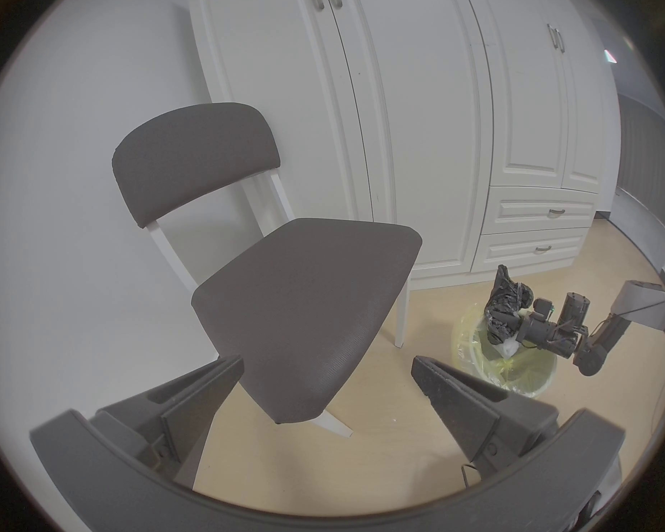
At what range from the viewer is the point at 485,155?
0.41m

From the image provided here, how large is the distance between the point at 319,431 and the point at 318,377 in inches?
18.03

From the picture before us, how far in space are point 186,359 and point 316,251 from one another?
553 mm

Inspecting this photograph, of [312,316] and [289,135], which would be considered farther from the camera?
[289,135]

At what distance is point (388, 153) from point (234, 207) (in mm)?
684

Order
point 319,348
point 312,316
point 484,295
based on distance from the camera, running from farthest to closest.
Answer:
point 484,295 → point 312,316 → point 319,348

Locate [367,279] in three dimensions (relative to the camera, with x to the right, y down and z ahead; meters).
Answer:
(0.051, 0.020, 0.271)

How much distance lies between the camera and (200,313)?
11.50 inches

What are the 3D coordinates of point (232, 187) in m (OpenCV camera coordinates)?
(-0.455, -0.360, 0.746)

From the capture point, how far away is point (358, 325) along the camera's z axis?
0.21 m

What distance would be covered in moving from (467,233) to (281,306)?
67.0cm

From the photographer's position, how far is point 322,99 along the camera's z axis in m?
0.38

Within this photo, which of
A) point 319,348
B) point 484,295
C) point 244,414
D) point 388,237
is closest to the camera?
point 319,348

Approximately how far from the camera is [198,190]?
0.32 metres

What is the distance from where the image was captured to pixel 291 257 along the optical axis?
0.36 meters

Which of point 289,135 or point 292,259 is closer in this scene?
point 292,259

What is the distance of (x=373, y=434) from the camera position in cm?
40.0

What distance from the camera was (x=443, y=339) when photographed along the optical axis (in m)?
0.58

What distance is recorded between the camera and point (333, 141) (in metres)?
0.45

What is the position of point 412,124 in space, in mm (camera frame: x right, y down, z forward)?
(216, -376, 401)

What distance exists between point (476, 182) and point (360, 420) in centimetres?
79.8

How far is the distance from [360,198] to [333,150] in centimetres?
16.2

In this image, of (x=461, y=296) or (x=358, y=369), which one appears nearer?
(x=358, y=369)
